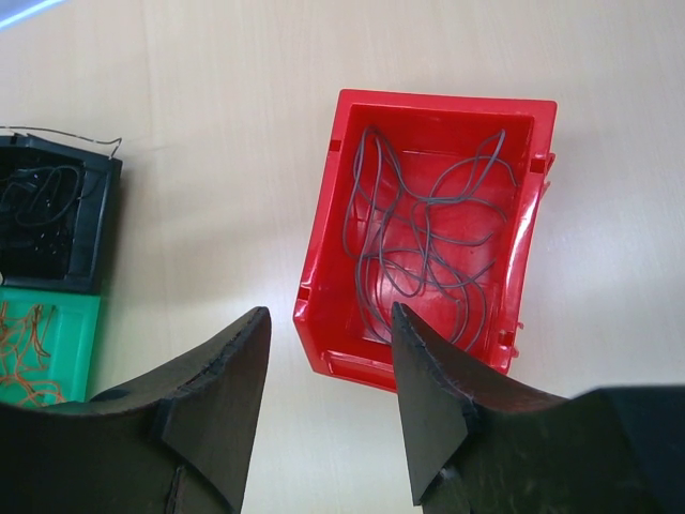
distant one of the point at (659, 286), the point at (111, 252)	the point at (111, 252)
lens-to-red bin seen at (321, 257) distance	248 mm
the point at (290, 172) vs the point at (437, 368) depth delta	255 mm
